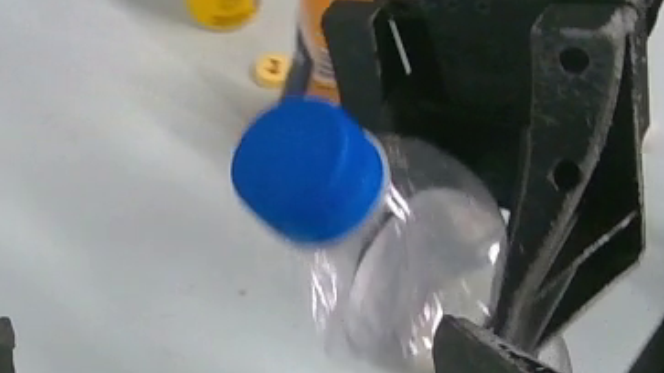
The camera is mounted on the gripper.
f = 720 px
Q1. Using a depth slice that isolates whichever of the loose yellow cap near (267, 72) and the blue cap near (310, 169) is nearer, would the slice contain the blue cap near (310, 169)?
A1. Yes.

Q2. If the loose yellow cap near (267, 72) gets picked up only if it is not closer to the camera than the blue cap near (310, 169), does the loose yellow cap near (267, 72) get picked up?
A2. Yes.

